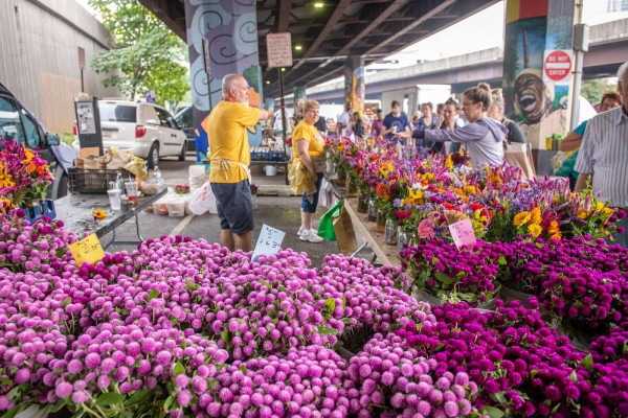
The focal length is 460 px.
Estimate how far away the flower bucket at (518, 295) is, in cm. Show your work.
Edge pixels: (499, 292), (529, 302)
True size ≈ 12.7 cm
Apparent size = √((529 − 499)² + (302 − 292)²) = 32 px
Depth = focal length × true size / apparent size = 460 × 12.7 / 32 = 182.6 cm
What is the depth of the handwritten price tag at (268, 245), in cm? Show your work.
Edge pixels: (266, 224), (253, 261)
True size ≈ 16.6 cm
Apparent size = √((266 − 253)² + (261 − 224)²) = 39 px
Depth = focal length × true size / apparent size = 460 × 16.6 / 39 = 195.8 cm
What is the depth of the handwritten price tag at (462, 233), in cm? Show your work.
Edge pixels: (462, 219), (472, 248)
True size ≈ 12.7 cm
Apparent size = √((472 − 462)² + (248 − 219)²) = 31 px
Depth = focal length × true size / apparent size = 460 × 12.7 / 31 = 188.5 cm
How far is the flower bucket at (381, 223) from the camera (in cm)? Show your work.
Edge pixels: (381, 212), (379, 233)
True size ≈ 14.2 cm
Apparent size = √((381 − 379)² + (233 − 212)²) = 21 px
Depth = focal length × true size / apparent size = 460 × 14.2 / 21 = 311.0 cm
